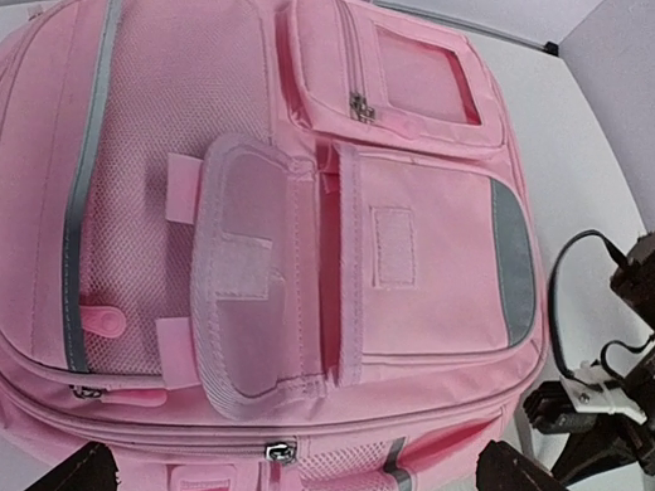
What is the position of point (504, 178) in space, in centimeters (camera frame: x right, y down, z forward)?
(12.4, -4.7, 28.0)

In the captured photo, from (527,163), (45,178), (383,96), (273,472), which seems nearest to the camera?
(45,178)

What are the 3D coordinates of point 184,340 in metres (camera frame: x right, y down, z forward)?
(-0.052, 0.035, 0.148)

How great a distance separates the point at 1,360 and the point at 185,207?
0.124 m

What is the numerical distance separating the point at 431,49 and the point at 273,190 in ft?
0.564

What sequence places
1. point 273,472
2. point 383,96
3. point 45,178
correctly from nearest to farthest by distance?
point 45,178 < point 273,472 < point 383,96

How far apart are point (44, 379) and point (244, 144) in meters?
0.148

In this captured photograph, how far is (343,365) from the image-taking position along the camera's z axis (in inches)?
7.43

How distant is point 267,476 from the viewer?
0.198 metres

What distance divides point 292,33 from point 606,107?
64.4cm

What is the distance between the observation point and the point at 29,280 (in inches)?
6.23

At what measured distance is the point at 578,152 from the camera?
0.538m

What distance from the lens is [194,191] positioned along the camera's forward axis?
171mm

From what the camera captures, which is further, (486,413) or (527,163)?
(527,163)

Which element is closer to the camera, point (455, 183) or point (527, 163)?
point (455, 183)

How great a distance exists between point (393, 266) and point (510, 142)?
6.97 inches

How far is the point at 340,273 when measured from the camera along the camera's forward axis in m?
0.199

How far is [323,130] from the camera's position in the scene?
22.1 cm

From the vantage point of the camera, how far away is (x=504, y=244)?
0.831ft

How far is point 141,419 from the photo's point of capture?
0.572 feet

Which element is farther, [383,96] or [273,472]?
[383,96]

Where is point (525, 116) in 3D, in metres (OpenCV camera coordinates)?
(0.267, -0.172, 0.517)

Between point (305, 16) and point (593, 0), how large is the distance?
65.3 cm
